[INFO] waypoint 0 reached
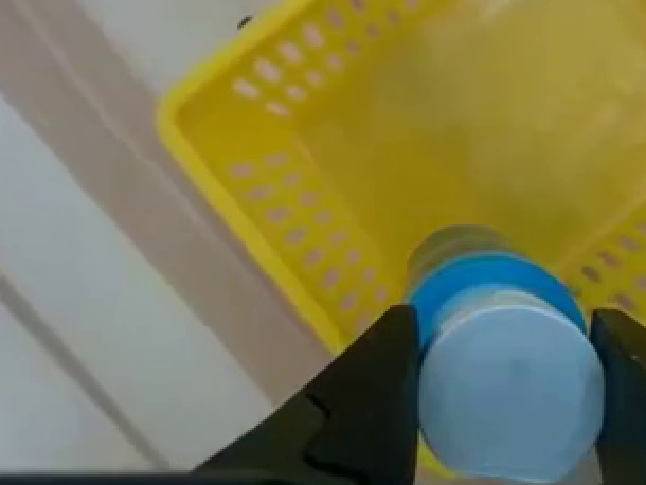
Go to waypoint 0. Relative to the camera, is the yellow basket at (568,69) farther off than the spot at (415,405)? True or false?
True.
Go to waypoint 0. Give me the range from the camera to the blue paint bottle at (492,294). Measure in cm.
9.6 centimeters.
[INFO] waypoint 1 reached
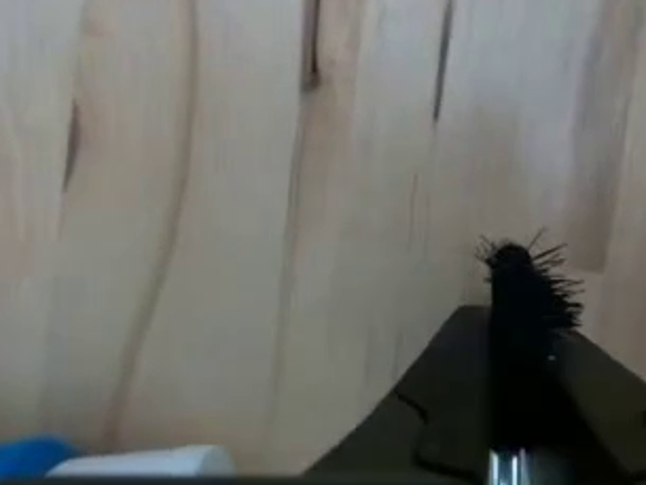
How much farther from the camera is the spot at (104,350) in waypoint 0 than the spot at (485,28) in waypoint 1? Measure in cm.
12.6 centimeters.
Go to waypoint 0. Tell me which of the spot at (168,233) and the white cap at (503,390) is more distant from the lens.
The spot at (168,233).
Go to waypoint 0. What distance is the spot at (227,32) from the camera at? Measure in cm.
21.5 centimeters.
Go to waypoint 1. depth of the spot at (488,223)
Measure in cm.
10.8 centimeters.
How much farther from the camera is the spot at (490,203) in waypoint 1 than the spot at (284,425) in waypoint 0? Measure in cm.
3.7 centimeters.
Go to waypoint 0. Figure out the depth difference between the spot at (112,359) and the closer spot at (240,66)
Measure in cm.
7.2 centimeters.
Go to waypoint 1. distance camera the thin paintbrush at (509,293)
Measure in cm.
10.1 centimeters.
